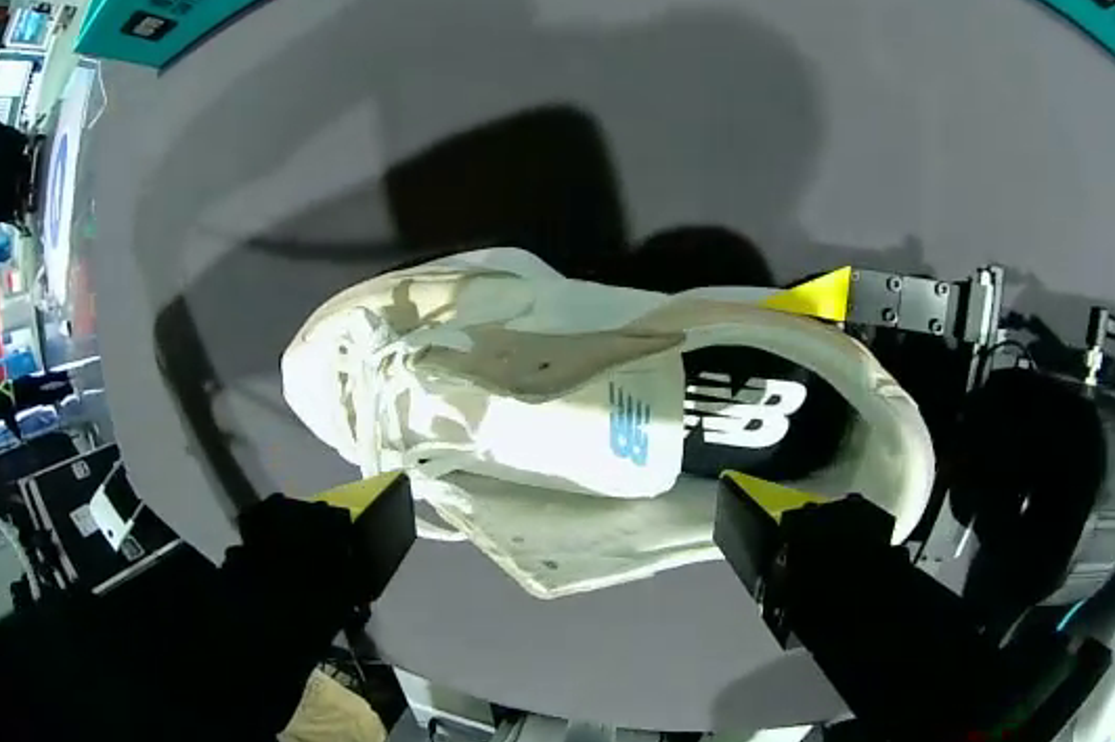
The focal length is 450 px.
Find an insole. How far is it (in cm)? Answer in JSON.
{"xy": [763, 416], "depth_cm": 16.0}
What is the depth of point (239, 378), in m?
0.280
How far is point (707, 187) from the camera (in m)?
0.196
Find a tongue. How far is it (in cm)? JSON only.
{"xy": [606, 437], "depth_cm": 14.3}
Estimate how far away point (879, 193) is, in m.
0.178
